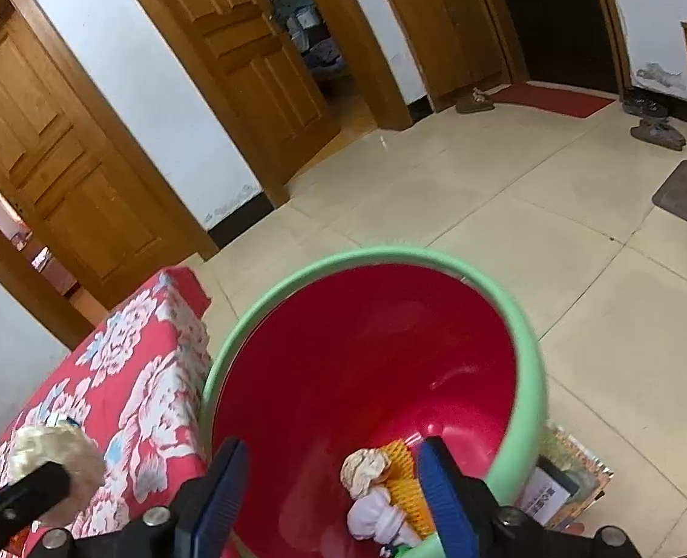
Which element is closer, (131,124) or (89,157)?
(131,124)

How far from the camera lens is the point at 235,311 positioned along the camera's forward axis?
1.359 m

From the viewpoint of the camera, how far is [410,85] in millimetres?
1996

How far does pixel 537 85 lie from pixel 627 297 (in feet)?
6.595

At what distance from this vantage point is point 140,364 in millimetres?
293

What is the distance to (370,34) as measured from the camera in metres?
1.741

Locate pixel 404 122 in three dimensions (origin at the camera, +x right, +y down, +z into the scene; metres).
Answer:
(0.365, -0.957, 2.086)

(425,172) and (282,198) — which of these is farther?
(282,198)

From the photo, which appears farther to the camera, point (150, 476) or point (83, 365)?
point (83, 365)

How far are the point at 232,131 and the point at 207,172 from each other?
0.773ft

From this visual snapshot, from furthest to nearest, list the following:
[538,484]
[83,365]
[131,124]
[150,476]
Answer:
1. [131,124]
2. [83,365]
3. [538,484]
4. [150,476]

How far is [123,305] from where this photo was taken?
1.396ft

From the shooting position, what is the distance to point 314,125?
2323mm

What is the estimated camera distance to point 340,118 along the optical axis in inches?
107.92

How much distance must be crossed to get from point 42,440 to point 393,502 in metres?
0.333

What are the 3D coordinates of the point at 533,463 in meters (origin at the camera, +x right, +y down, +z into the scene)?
(0.084, 0.076, 0.131)

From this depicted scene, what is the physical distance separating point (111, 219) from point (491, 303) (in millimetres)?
2081

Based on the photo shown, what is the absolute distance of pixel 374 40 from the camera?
1.769 meters

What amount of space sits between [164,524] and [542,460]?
390 mm

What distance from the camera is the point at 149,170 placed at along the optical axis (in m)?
1.524

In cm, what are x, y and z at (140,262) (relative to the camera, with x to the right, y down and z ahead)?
(-116.8, -14.0, 192.8)

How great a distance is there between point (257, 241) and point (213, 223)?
27.7 cm

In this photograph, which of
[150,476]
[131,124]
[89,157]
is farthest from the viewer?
[89,157]
